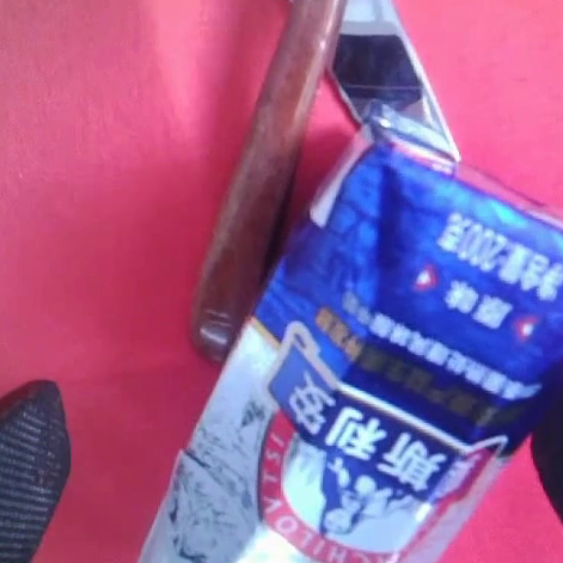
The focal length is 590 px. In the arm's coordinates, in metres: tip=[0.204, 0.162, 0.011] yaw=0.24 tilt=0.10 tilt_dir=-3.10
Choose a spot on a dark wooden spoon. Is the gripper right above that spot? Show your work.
Dark wooden spoon: at (270, 167)
Where the gripper would land: (299, 417)
Gap right in the picture ~ -0.009 m
Gap up in the picture ~ 0.048 m
Picture right, in the arm's axes = (cos(yaw), sin(yaw)) = (cos(0.24), sin(0.24)) = (0.971, 0.238)
Picture up, in the arm's axes = (-sin(yaw), cos(yaw)) = (-0.238, 0.971)
Move = gap right * picture right + gap up * picture up = -0.009 * (0.971, 0.238) + 0.048 * (-0.238, 0.971) = (-0.020, 0.044) m
Goal = tip + move = (0.204, 0.162) + (-0.020, 0.044) = (0.184, 0.206) m
Length of the move = sqrt((-0.020)**2 + 0.044**2) = 0.048 m
Lined up (within 0.02 m)? 0.048 >= 0.02, so no
